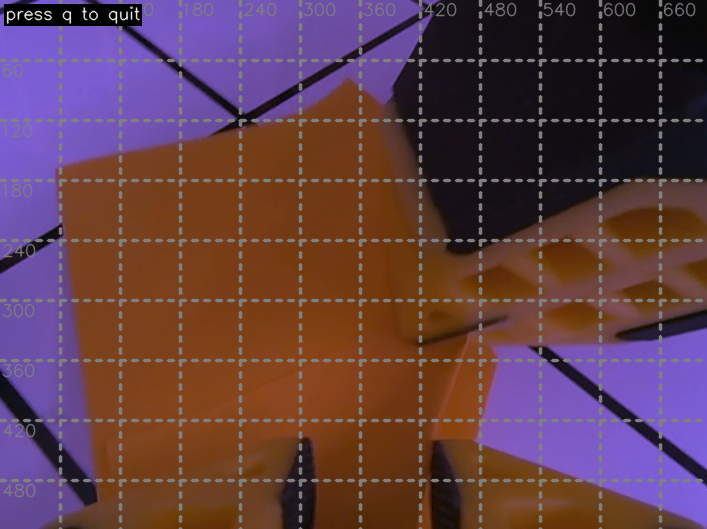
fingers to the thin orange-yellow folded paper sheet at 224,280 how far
Approx. 76 millimetres

